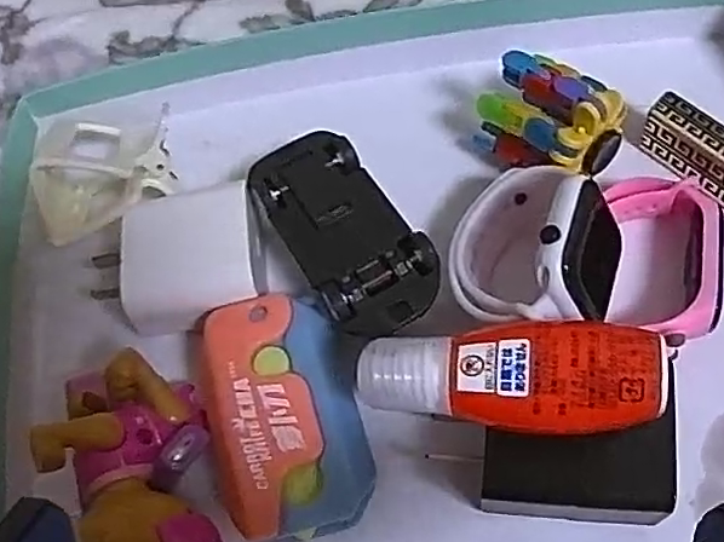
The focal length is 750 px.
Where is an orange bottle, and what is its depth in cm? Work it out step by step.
Location: (507, 375)
Endpoints: (356, 378), (668, 378)
Apparent span = 668 - 356 = 312 px
Actual span ~ 7.6 cm
Depth = focal length * actual span / apparent span = 750 * 7.6 / 312 = 18.3 cm
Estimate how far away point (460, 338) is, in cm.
17.9
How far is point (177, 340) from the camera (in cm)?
23.4
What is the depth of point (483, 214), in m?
0.23
